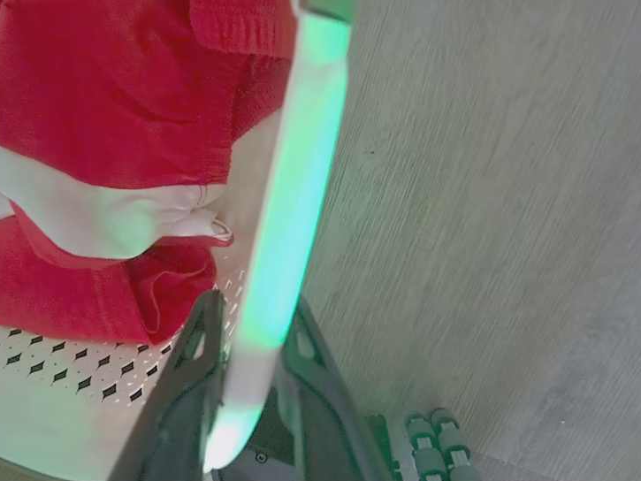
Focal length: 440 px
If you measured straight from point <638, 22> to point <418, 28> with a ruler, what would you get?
~0.173 m
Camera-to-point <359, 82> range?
0.397 m or so.
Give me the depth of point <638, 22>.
Roughly 0.385 m.
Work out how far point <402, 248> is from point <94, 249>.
That's roughly 0.312 m.
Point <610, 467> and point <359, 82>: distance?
The distance is about 0.424 m.
